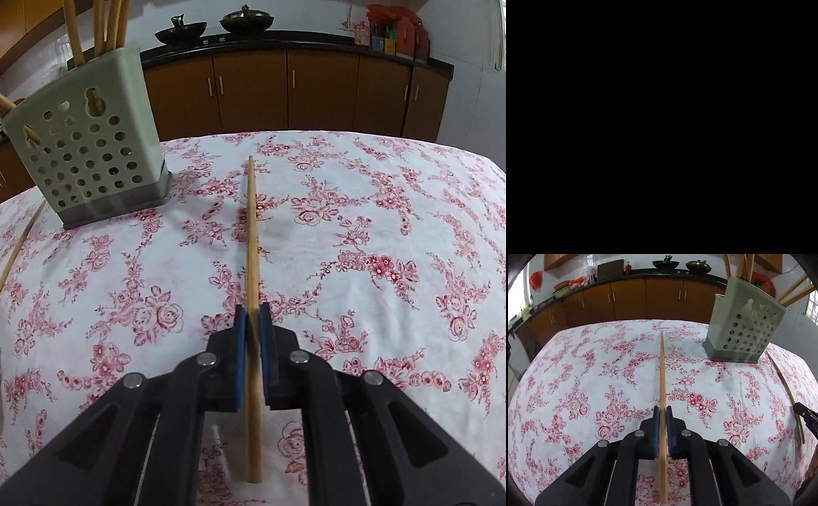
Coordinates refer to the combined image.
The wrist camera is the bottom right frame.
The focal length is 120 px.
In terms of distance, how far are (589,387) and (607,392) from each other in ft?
0.106

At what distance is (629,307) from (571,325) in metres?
0.883

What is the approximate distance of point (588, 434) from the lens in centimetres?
10.2

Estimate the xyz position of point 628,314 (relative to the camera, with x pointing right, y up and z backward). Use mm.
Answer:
(-378, 729, -1146)

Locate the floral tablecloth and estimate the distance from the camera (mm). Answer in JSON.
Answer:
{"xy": [585, 374], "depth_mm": 157}

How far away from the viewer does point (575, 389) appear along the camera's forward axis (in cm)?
13.8

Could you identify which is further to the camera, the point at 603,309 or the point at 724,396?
the point at 603,309

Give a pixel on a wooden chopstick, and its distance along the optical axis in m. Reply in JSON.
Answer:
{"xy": [662, 378], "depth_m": 0.153}

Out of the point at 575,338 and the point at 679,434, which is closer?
the point at 679,434

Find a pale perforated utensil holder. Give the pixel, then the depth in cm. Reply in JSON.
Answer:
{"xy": [742, 331], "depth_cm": 14.0}

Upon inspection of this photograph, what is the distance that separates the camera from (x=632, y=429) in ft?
0.372

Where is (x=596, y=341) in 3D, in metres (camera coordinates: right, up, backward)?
(-0.137, 0.080, -0.213)

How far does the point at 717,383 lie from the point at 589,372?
0.625 ft

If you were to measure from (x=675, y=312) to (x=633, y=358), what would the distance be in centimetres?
119.9

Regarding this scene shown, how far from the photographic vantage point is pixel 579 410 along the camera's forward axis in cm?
11.9

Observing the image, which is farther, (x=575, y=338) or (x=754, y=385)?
(x=575, y=338)

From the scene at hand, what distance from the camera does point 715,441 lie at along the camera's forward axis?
4.16 inches

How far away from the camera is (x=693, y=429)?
116 mm

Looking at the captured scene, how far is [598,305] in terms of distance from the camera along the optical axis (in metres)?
1.011

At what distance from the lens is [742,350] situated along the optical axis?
0.555 feet
